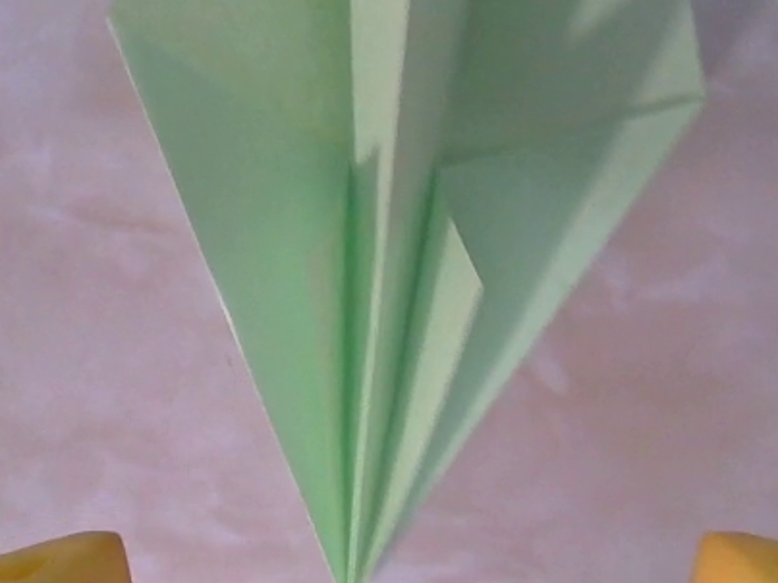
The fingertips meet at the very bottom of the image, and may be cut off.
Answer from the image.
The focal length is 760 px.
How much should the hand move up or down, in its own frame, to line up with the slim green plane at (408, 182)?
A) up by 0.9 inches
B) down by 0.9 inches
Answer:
A
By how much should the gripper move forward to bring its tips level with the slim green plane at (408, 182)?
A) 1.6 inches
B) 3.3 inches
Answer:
B
